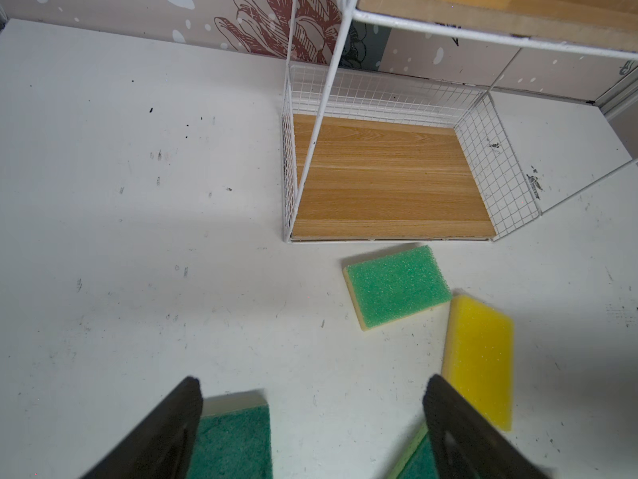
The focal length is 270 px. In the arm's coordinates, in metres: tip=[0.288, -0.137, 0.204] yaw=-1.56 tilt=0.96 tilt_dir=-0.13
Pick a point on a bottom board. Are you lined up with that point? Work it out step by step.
Bottom board: pixel (385, 183)
Spot straight below the gripper: (269, 385)
Offset right in the picture: about 0.148 m
Offset up in the picture: about 0.234 m
Picture right, in the arm's axes = (cos(yaw), sin(yaw)) = (cos(-1.56), sin(-1.56)) = (0.011, -1.000)
Picture up, in the arm's axes = (-sin(yaw), cos(yaw)) = (1.000, 0.011)
Move = offset right * picture right + offset up * picture up = 0.148 * (0.011, -1.000) + 0.234 * (1.000, 0.011) = (0.236, -0.145) m
Goal = tip + move = (0.288, -0.137) + (0.236, -0.145) = (0.524, -0.282) m
Distance to move = sqrt(0.236^2 + (-0.145)^2) = 0.277 m
Lined up (within 0.02 m)? 0.277 >= 0.02, so no
